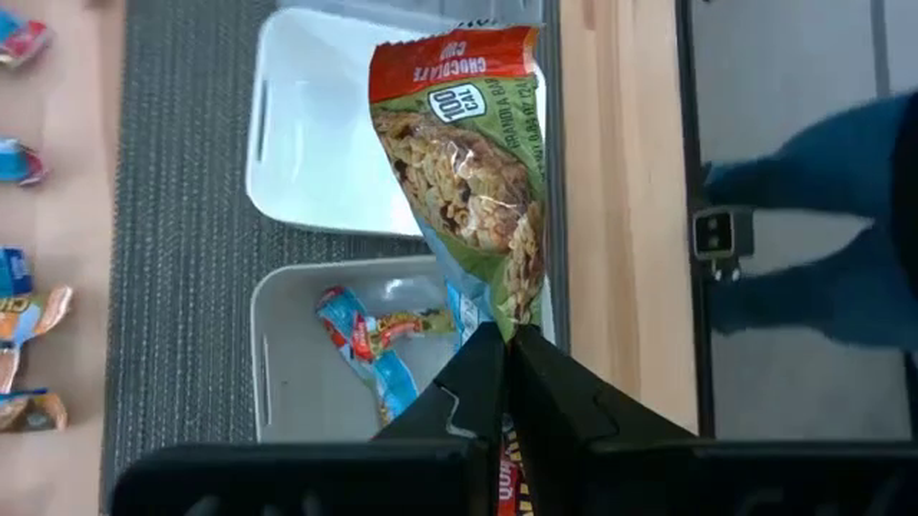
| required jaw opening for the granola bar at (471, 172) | 30 mm |
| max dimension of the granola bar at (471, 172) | 56 mm |
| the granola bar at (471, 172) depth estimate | 92 mm |
